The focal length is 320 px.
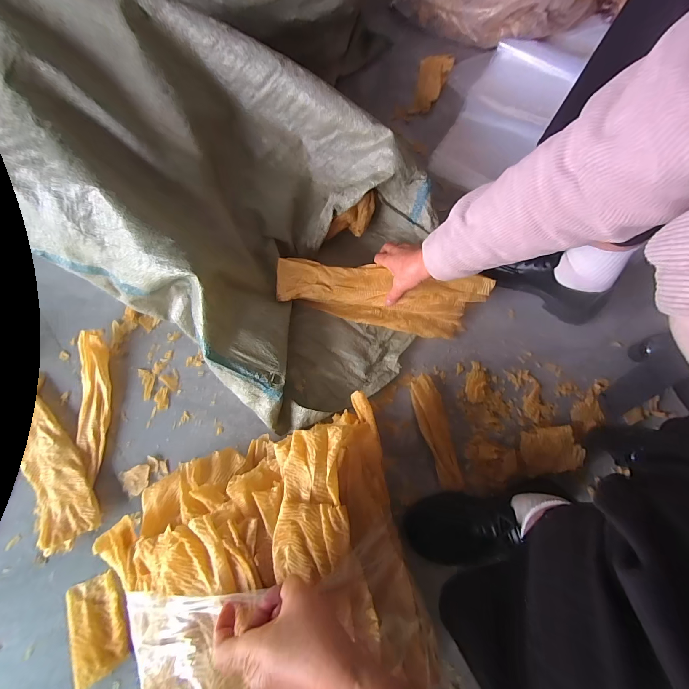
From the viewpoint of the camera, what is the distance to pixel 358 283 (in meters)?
0.561

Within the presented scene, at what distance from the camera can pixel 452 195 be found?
0.668 metres

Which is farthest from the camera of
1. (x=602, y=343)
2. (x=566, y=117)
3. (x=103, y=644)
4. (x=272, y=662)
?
(x=602, y=343)

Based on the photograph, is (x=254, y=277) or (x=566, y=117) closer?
(x=566, y=117)

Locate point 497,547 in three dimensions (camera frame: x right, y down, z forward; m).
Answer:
(0.205, 0.272, 0.423)

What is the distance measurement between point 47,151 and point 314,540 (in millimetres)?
554

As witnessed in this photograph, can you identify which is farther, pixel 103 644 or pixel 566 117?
pixel 103 644

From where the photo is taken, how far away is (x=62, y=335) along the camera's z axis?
0.576 meters

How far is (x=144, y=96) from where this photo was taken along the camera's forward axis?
442mm

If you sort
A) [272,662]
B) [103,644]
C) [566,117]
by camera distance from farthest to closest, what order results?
1. [103,644]
2. [566,117]
3. [272,662]

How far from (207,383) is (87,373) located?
0.653 ft

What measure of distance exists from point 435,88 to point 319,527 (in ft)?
2.960

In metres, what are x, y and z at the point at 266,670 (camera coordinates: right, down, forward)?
(-0.059, 0.245, 0.237)

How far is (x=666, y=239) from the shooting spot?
200 millimetres

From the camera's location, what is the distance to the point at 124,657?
1.428ft

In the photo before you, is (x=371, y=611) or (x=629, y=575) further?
(x=371, y=611)

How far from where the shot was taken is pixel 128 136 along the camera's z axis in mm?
429

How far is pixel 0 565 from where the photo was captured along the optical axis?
0.476 metres

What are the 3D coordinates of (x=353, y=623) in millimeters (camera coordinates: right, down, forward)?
(9, 275, 311)

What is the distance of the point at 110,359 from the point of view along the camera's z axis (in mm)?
552

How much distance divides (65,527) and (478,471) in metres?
0.633

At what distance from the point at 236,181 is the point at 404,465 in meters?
0.538

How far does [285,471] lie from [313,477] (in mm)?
30
